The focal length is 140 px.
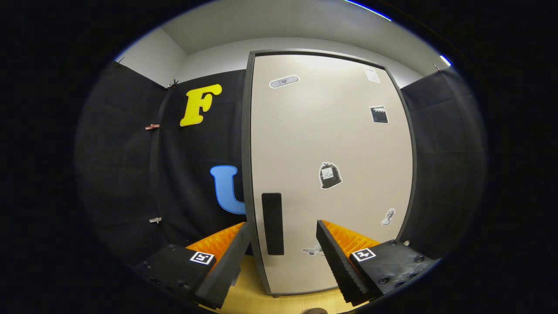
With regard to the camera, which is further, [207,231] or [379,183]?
[207,231]

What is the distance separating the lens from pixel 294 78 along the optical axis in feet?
0.77

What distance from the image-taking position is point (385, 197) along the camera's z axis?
0.22 m

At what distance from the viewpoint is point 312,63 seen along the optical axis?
233 mm

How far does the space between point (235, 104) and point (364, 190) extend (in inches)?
30.02

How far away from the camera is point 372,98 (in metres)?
0.23

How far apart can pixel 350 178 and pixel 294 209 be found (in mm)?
115

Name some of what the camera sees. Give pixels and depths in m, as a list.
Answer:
- dark vertical handle (273, 223): 0.233 m
- shoe cabinet (331, 144): 0.230 m

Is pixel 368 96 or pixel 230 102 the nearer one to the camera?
pixel 368 96

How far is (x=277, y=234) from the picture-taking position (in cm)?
23.3

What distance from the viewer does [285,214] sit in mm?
232

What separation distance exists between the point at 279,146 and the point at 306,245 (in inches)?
8.71

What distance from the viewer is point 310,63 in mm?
233

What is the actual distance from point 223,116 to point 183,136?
282mm

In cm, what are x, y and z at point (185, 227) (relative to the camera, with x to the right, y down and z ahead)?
(-60.9, 46.3, 64.9)

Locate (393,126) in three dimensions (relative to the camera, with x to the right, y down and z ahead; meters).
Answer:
(0.232, -0.088, 0.223)

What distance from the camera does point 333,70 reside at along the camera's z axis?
231mm
